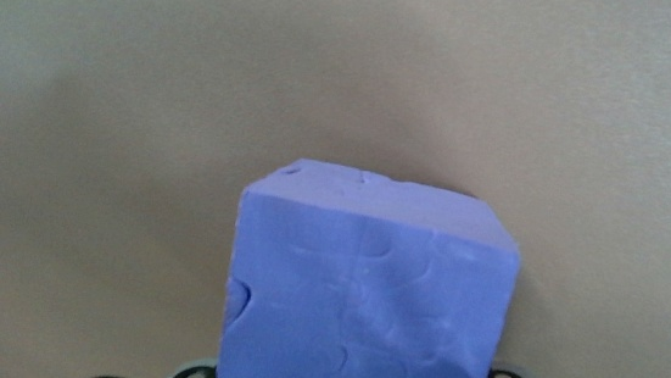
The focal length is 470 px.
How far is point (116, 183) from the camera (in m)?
0.176
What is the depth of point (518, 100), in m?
0.145
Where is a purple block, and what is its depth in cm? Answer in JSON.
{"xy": [372, 282], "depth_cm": 9.6}
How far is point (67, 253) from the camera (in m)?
0.186
